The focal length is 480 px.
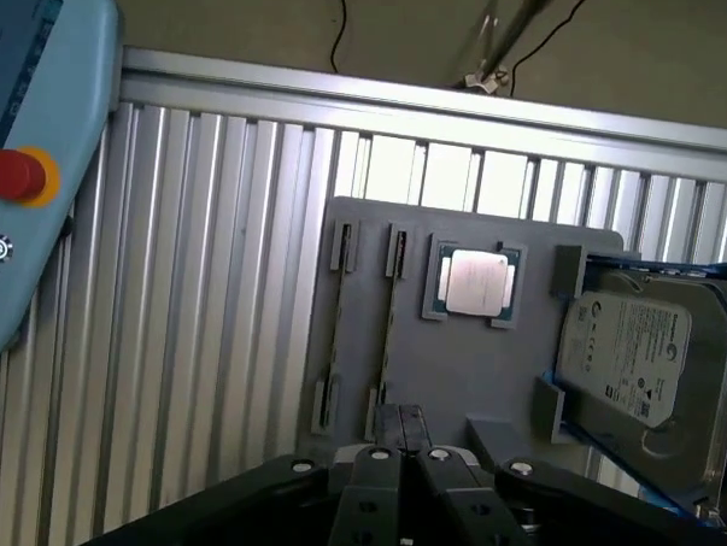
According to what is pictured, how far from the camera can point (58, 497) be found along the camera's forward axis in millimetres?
339

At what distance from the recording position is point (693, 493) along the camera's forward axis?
0.195m

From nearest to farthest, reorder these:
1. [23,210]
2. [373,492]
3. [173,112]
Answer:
1. [373,492]
2. [23,210]
3. [173,112]

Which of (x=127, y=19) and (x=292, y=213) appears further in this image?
(x=127, y=19)

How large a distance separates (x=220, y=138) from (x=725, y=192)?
0.359 m

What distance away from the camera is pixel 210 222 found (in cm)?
33.4

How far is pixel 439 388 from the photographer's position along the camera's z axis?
1.090ft

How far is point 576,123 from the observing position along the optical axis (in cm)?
33.0

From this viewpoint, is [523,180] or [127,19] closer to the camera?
[523,180]

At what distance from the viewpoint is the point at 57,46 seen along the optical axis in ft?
0.922

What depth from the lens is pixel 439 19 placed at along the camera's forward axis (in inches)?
44.98

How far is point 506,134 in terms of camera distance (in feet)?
1.088

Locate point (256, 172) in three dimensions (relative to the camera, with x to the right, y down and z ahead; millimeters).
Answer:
(-75, -70, 330)

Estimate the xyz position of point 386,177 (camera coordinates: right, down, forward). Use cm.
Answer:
(1.6, -6.6, 33.2)

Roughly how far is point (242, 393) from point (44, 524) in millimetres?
181

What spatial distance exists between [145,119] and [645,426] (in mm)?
355

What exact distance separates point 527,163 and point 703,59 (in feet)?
3.867

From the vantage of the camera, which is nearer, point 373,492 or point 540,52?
point 373,492

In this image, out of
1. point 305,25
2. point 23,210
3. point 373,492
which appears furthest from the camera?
point 305,25

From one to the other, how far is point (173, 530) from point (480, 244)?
280 millimetres

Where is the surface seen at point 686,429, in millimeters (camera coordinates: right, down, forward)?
(139, 68, 202)

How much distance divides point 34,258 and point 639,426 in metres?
0.359

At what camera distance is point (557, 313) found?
0.330m
